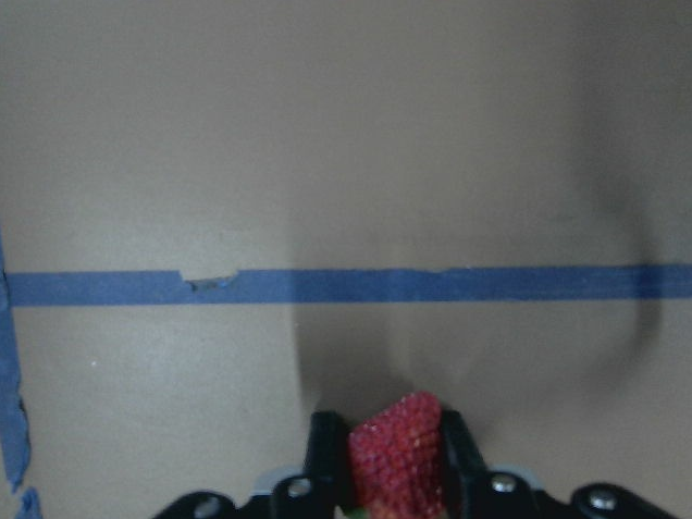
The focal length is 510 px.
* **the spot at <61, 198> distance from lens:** 13.9 centimeters
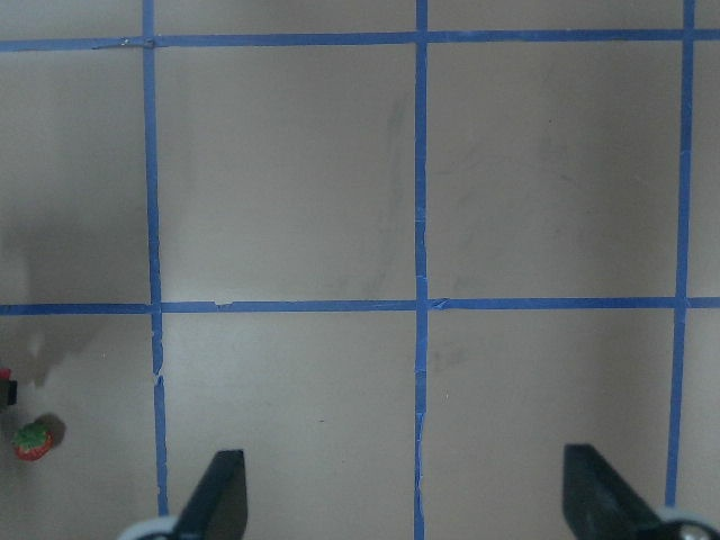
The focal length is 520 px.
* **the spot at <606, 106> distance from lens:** 46.2 centimeters
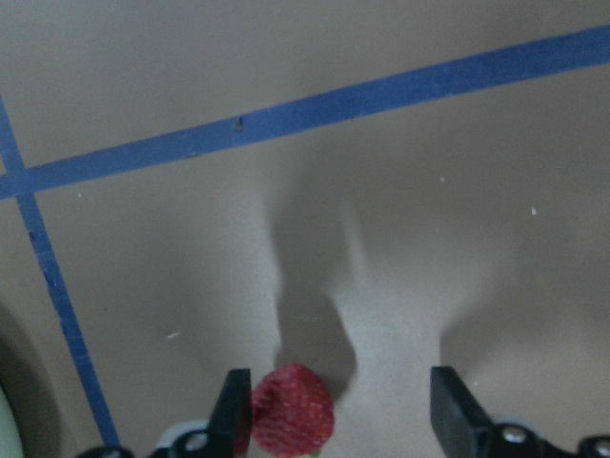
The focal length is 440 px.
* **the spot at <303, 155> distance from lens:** 14.8 centimeters
